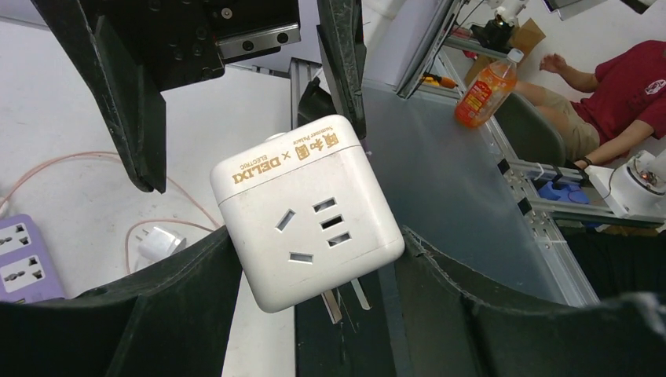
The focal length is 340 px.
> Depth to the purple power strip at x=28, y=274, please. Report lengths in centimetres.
37.3
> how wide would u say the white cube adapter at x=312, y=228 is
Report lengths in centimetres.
5.4
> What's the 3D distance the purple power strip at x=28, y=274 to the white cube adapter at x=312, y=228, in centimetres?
42.6
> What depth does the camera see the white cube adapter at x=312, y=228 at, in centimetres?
11.5
